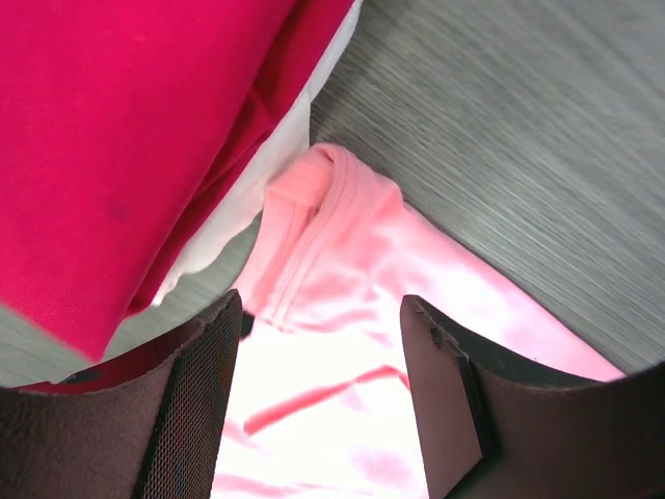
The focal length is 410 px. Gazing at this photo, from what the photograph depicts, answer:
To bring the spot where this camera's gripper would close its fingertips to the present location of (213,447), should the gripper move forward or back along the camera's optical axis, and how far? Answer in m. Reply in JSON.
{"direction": "back", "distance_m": 0.038}

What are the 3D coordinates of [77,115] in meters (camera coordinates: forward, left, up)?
(0.109, 0.069, 0.037)

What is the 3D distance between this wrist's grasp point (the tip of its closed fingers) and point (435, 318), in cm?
4.7

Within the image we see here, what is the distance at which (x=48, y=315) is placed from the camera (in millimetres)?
127

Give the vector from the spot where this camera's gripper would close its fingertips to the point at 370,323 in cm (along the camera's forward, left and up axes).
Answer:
(5.5, -2.2, -1.8)

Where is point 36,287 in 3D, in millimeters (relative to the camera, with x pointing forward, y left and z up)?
(122, 90, -11)

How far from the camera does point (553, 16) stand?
0.520 feet

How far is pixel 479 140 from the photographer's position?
0.178 meters

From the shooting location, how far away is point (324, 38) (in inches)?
4.52

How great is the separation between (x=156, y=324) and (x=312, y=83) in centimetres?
15.1

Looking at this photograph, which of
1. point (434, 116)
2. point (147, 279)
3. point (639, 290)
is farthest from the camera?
point (639, 290)

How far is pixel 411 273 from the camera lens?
201 millimetres

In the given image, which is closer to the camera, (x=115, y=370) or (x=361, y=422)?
(x=115, y=370)

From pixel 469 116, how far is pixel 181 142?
0.122 meters

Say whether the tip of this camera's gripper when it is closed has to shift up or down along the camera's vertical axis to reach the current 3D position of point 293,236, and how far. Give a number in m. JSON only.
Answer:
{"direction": "up", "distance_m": 0.025}

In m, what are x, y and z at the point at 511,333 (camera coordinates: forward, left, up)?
(0.217, -0.095, -0.043)

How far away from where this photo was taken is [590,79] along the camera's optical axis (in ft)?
0.550

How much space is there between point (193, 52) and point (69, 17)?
33mm

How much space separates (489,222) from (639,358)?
123 millimetres

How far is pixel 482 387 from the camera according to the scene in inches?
2.93

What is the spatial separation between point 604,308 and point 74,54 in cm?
24.8

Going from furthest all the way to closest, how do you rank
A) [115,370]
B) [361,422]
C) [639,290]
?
[361,422] → [639,290] → [115,370]

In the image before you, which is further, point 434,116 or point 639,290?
point 639,290

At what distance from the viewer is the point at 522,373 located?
0.248ft

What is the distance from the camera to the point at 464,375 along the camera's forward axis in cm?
8.3

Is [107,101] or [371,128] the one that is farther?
[371,128]

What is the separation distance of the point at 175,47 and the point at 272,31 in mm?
25
